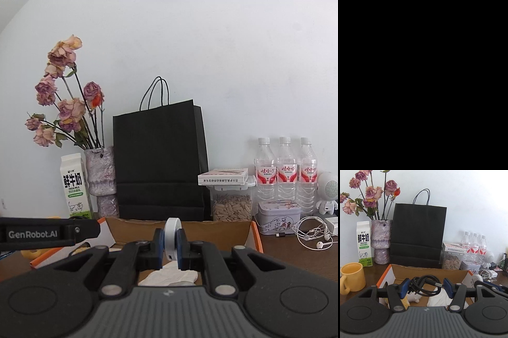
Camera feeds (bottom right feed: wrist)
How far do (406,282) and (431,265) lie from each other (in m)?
0.37

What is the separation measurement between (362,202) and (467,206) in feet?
2.02

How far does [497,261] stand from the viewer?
0.60 m

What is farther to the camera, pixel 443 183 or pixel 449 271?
pixel 443 183

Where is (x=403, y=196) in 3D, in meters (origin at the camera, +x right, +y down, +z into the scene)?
(-0.124, -0.336, 0.483)

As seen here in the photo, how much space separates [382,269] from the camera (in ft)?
1.46

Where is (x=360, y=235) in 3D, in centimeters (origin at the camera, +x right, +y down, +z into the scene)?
(-30.5, -8.9, 38.0)

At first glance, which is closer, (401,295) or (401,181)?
(401,295)

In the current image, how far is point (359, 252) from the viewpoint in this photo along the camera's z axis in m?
0.40

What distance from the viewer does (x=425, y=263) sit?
0.49 m

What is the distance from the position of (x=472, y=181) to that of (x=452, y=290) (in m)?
0.68

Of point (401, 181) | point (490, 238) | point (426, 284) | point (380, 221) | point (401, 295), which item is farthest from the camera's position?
point (490, 238)

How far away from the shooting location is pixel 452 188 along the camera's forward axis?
1.527 ft

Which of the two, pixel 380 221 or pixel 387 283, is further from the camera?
pixel 380 221

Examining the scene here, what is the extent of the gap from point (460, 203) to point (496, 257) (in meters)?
0.49

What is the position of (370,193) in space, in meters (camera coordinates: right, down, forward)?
(-0.214, -0.244, 0.286)

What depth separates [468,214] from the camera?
511 millimetres

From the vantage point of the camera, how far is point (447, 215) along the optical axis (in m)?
0.52

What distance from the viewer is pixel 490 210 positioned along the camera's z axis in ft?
1.62

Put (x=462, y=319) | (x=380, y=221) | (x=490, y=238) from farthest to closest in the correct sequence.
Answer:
(x=490, y=238)
(x=380, y=221)
(x=462, y=319)

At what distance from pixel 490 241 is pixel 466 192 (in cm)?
36.8

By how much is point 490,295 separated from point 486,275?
19.87 inches

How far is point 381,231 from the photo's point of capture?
42.9 centimetres
